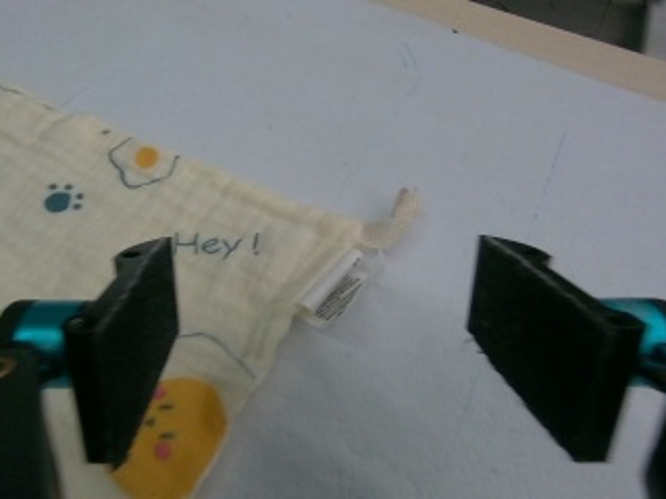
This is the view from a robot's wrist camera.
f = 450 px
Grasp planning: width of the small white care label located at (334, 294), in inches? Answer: 0.5 in or so.
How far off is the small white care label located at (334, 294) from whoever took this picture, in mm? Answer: That's 157 mm.
